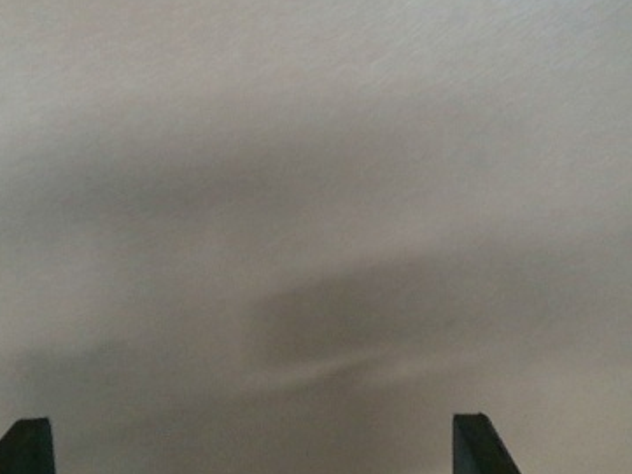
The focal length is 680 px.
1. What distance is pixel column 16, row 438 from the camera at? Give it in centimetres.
Around 13.9 cm.
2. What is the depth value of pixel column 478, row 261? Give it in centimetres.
Around 19.4 cm.
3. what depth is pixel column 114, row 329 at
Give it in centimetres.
Around 20.7 cm.
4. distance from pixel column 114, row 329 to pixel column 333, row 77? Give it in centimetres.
Around 10.0 cm.
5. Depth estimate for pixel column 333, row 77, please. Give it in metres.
Around 0.182 m.
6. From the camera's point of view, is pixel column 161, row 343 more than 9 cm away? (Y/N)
Y.
